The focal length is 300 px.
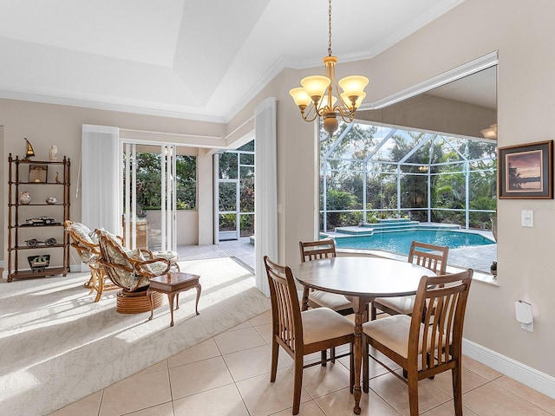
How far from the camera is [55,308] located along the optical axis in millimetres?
3791

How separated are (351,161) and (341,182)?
0.34 meters

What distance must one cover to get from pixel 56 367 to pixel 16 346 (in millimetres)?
718

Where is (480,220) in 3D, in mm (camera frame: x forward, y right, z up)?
(2707, 1831, -113)

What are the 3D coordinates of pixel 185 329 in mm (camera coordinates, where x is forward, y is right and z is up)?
(3199, -983, -1296)

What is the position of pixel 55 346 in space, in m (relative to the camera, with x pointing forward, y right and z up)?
(2.85, -2.11, -1.31)

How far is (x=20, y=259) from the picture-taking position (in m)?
5.22

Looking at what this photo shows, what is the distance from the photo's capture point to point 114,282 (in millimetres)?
3541

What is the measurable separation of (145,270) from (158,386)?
161cm

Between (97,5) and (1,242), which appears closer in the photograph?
(97,5)

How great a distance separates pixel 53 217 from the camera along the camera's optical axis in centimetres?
536

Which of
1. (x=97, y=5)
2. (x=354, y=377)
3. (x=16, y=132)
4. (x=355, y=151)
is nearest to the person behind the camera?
(x=354, y=377)

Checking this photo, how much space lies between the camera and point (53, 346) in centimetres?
285

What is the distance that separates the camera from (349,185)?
432 cm

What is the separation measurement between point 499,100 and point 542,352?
1.92 meters

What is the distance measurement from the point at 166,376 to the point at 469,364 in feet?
8.17

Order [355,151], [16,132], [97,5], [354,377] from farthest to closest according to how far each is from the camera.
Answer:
[16,132] > [355,151] > [97,5] > [354,377]

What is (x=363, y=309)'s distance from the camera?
2.00m

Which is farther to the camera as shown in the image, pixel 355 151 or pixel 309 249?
pixel 355 151

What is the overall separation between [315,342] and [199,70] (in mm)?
4149

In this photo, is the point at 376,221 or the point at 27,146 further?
the point at 27,146

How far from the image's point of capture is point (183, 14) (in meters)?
3.29

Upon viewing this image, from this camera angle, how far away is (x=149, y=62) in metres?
4.48
